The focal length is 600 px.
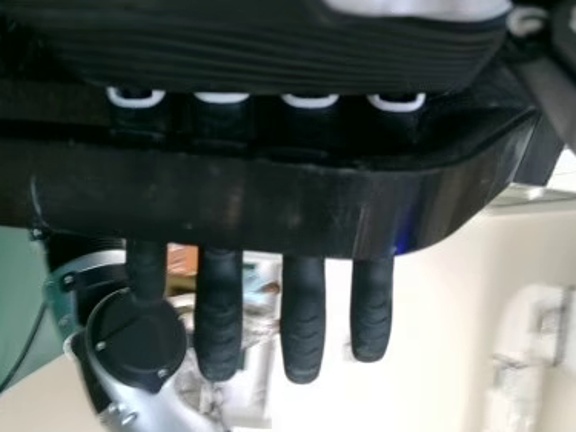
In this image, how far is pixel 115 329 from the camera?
0.36m

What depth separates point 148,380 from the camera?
14.40 inches

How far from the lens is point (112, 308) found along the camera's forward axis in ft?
1.19

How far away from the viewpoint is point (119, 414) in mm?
363

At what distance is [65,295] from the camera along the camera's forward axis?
374mm

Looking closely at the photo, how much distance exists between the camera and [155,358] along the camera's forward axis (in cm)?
36.6

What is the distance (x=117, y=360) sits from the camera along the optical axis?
358mm

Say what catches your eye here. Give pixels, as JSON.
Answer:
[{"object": "handle", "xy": [228, 189]}]

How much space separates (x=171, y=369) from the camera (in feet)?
1.23
